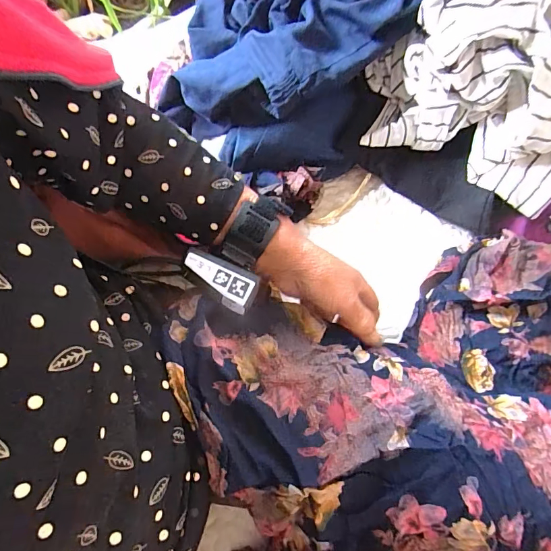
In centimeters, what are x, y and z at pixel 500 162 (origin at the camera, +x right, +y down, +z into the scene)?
(24.7, -12.3, 45.7)

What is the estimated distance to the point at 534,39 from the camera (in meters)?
0.380

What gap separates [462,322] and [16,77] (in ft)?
1.477

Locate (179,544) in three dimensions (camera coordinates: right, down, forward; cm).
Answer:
(-7.1, 19.8, 28.5)

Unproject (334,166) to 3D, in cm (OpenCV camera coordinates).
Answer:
(7.7, -14.2, 53.3)

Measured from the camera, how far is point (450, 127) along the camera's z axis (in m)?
0.460

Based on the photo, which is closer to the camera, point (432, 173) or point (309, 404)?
point (309, 404)

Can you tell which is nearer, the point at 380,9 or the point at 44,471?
the point at 44,471

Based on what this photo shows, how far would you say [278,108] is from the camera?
42.4 centimetres

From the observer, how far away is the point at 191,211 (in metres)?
0.337

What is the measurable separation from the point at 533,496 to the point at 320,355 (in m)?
0.187

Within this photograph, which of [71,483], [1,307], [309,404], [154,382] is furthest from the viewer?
[309,404]

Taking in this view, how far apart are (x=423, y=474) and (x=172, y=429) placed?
185 millimetres

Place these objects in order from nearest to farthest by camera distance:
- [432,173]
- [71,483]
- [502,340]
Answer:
1. [71,483]
2. [502,340]
3. [432,173]

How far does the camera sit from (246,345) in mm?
340

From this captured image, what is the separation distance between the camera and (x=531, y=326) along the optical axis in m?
0.440

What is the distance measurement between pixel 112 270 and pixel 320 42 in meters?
0.309

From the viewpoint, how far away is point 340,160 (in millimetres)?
530

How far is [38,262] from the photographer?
193 millimetres

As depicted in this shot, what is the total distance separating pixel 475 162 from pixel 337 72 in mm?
187

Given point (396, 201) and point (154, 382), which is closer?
point (154, 382)

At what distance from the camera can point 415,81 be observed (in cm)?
44.2

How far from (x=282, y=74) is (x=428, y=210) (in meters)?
0.250
